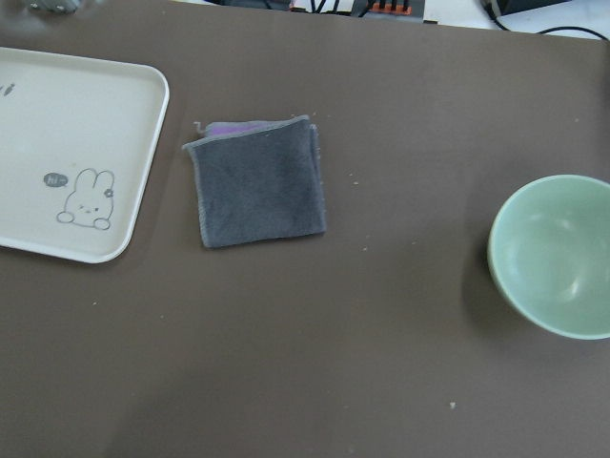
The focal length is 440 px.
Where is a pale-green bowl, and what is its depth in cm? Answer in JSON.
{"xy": [549, 238], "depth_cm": 39.9}
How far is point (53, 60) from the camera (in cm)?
50.2
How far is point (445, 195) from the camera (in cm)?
43.1
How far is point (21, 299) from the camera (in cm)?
44.6
